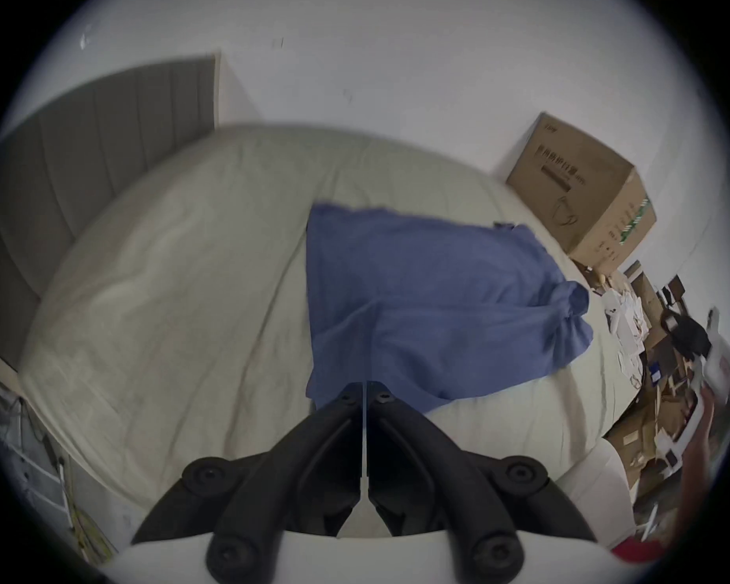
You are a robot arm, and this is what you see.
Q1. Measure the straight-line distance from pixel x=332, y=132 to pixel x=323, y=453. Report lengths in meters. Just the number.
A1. 0.938

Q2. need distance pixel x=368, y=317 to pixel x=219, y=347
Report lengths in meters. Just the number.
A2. 0.162

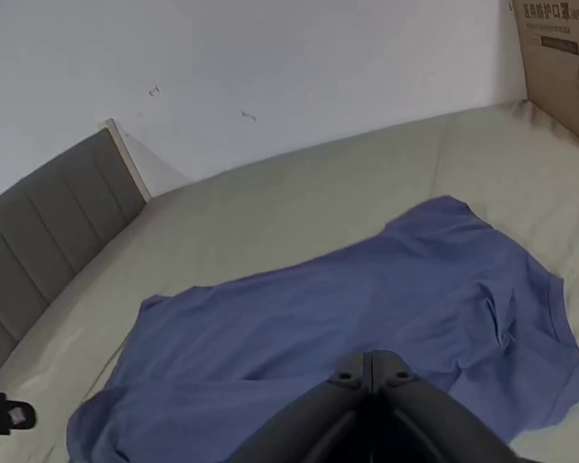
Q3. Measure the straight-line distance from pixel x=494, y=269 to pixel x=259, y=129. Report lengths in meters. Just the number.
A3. 0.970

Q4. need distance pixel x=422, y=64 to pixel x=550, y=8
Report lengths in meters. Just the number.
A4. 0.439

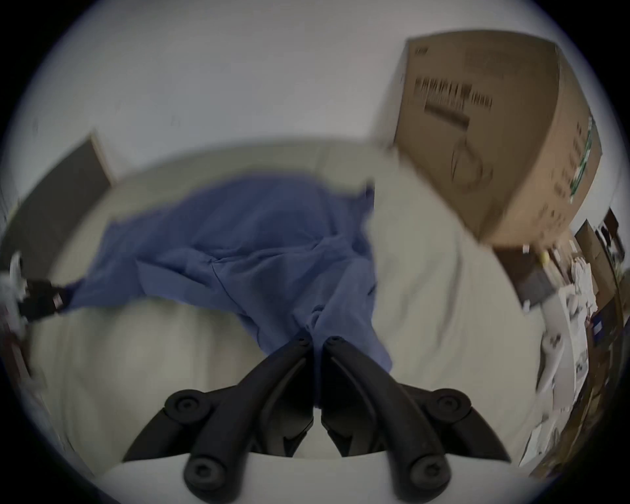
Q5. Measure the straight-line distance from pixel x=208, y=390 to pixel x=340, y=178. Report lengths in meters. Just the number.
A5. 0.426

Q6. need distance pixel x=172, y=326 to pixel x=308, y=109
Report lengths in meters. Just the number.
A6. 0.745

